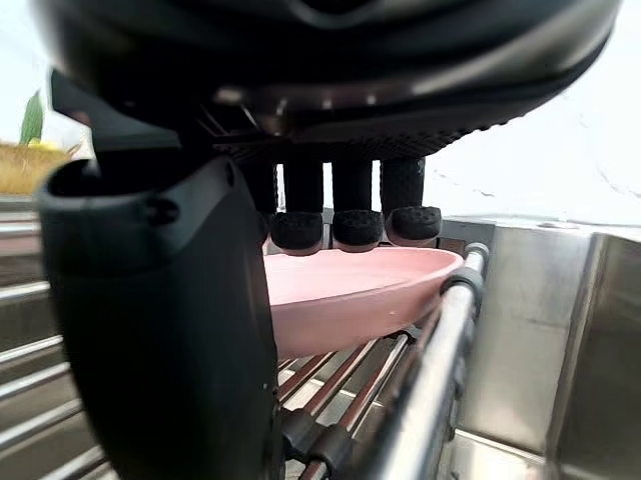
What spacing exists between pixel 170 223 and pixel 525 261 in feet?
0.852

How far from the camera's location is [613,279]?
0.678 feet

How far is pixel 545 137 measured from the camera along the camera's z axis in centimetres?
35.2

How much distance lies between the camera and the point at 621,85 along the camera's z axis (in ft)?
1.039

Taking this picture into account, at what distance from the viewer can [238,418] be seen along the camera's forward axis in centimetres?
6.1

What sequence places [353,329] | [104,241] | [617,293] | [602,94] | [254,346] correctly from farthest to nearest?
[602,94] > [617,293] > [353,329] > [254,346] > [104,241]

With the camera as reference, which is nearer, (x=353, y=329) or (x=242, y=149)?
(x=242, y=149)

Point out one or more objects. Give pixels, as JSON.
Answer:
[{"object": "dish", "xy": [351, 284]}]

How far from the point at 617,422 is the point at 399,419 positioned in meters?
0.256

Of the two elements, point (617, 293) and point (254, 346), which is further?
point (617, 293)

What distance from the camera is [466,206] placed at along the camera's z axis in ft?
1.299

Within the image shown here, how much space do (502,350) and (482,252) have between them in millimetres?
115

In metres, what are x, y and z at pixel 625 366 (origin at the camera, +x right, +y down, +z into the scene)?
(0.207, 0.085, 0.207)

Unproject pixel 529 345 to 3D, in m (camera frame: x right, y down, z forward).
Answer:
(0.157, 0.079, 0.236)

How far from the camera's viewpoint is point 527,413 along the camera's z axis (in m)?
0.245

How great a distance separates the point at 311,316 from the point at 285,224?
40mm

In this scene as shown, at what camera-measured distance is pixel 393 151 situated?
8.3 centimetres

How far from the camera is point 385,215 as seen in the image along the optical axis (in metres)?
0.127
